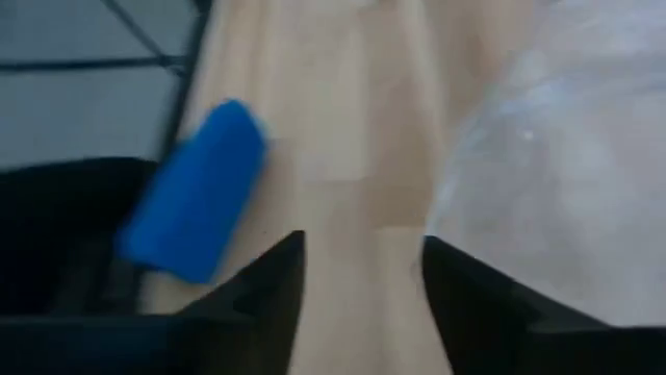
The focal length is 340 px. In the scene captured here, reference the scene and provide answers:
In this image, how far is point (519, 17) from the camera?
1.004ft

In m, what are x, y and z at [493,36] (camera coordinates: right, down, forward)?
(0.139, -0.134, 0.295)

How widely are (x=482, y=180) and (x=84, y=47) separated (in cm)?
197.6

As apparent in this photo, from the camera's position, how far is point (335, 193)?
22.8 centimetres

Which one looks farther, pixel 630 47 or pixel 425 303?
pixel 630 47

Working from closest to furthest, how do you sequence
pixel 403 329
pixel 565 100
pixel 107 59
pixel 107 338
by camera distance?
pixel 107 338, pixel 403 329, pixel 565 100, pixel 107 59

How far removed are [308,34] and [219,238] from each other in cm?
20.7

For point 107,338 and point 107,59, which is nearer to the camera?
point 107,338

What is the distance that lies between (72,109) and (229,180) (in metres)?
1.592

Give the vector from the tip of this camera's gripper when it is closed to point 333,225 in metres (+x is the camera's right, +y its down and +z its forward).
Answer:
(-0.012, 0.004, 0.108)

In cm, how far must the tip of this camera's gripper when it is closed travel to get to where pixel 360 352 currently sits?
9.9

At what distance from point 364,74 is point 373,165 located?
89 millimetres

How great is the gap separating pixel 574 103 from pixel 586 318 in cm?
25.4

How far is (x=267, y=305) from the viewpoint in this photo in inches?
2.48

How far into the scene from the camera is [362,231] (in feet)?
0.702

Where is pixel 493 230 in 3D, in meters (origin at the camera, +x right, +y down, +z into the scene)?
(0.099, 0.026, 0.210)

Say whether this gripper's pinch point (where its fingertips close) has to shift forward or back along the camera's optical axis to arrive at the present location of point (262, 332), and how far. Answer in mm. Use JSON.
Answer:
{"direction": "back", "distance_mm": 48}

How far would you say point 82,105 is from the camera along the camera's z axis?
1386mm

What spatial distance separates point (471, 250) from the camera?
0.673ft

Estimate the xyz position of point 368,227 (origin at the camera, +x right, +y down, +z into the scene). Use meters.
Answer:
(0.021, 0.024, 0.215)

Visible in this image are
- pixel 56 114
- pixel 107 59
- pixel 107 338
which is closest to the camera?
pixel 107 338

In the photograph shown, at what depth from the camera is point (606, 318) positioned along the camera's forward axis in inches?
7.22

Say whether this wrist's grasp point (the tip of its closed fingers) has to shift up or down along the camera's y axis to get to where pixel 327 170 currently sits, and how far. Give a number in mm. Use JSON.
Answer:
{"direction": "up", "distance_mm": 32}

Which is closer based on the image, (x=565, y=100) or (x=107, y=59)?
(x=565, y=100)

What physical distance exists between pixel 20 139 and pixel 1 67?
520 mm

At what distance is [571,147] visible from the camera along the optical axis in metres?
0.237

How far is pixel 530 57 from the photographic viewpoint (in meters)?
0.281
